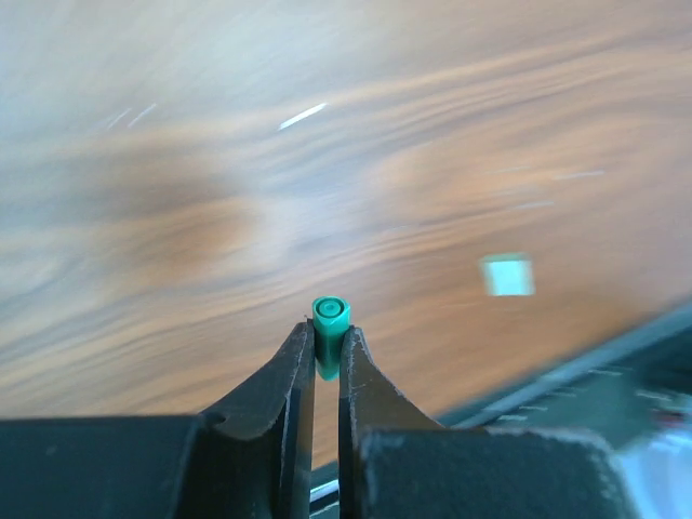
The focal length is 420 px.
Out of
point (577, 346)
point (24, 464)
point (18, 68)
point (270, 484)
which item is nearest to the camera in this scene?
point (24, 464)

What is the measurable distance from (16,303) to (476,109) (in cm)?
26.6

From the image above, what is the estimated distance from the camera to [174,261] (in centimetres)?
21.1

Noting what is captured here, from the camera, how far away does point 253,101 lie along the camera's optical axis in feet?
0.675

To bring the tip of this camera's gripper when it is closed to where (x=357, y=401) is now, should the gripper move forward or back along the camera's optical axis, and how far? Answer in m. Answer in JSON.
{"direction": "back", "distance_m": 0.063}

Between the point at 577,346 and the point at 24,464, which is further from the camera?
the point at 577,346

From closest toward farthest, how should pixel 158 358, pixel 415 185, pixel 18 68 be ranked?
pixel 18 68 → pixel 158 358 → pixel 415 185

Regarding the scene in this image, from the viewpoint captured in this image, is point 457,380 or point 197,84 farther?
point 457,380

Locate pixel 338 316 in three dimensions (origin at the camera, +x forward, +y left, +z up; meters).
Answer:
(0.134, 0.004, -0.017)

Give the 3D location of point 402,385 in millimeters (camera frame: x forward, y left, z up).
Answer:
(303, -36, -88)

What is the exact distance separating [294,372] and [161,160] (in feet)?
0.467

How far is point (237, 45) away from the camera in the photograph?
19.6cm

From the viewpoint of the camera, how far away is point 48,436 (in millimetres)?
32

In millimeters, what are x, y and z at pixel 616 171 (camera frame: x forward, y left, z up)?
(337, -213, 74)

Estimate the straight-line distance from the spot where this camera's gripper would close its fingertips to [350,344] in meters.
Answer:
0.025

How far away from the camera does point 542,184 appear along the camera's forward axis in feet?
1.001

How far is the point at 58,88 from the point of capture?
17.2 centimetres

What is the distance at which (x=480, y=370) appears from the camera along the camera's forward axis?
0.335 metres

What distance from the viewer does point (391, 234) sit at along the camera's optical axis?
0.262 m

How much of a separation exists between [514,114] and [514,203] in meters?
0.061

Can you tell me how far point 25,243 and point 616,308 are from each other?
44.9 centimetres

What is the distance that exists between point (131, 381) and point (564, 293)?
0.326 metres

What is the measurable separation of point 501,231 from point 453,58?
0.122 meters

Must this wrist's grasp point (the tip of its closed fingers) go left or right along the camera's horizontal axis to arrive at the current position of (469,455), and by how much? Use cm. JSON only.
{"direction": "right", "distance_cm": 1.7}

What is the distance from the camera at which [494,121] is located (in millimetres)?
271

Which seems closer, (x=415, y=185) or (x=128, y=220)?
(x=128, y=220)

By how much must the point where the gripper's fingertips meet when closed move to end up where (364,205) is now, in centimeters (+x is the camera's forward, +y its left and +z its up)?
(10.0, -1.5, 5.8)
